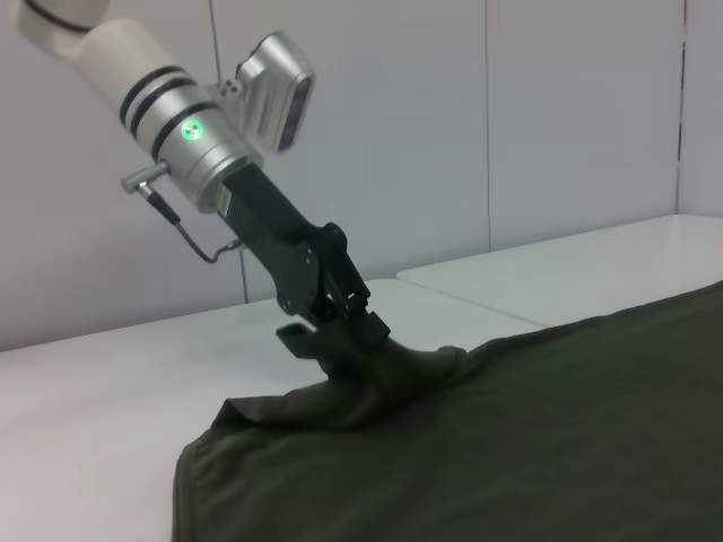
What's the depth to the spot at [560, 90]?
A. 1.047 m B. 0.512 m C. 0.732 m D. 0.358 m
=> A.
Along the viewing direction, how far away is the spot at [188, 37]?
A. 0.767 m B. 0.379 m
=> A.
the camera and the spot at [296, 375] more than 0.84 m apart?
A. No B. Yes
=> A.
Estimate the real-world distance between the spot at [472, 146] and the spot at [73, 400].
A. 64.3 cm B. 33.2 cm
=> A.
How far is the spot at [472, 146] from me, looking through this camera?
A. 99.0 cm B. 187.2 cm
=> A.
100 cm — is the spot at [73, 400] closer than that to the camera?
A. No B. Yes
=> B.
